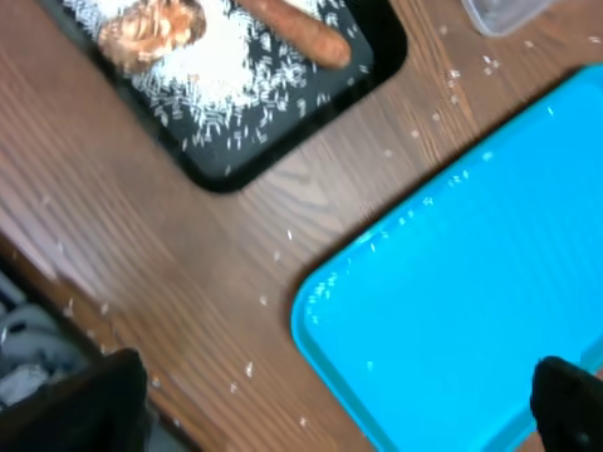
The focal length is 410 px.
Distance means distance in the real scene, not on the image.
Measure the spot at column 573, row 279 to the spot at column 425, row 192, straight line.
Around 22.0 centimetres

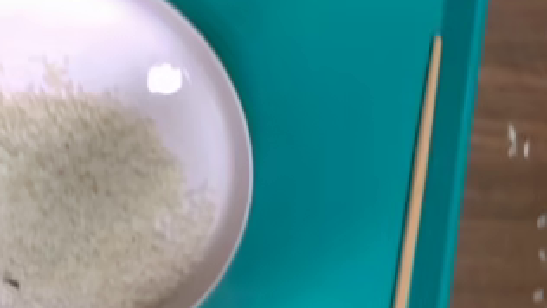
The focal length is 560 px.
Measure the spot at column 411, row 232 to the spot at column 231, row 301, straight line.
Around 10.2 centimetres

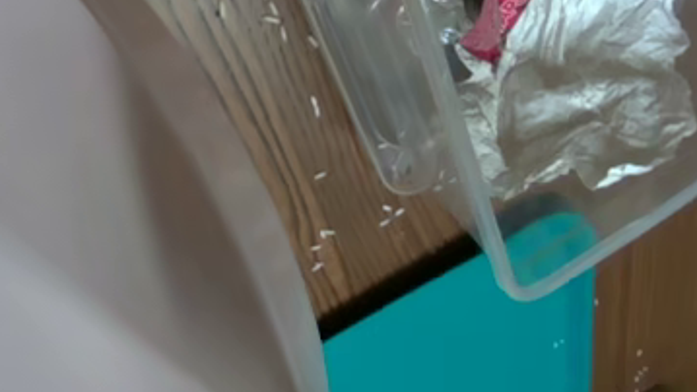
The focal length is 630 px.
Measure the spot at column 542, row 74 to the spot at column 272, row 160, straight line.
Around 12.9 centimetres

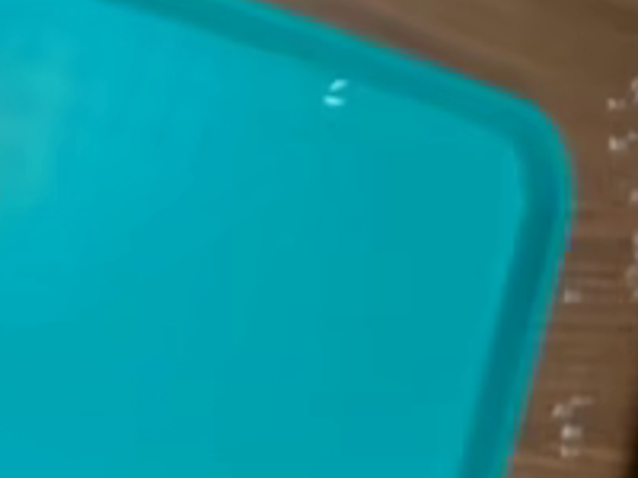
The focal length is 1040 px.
Measure the spot at column 27, row 125 to the spot at column 378, row 55, straight line.
Around 13.9 centimetres

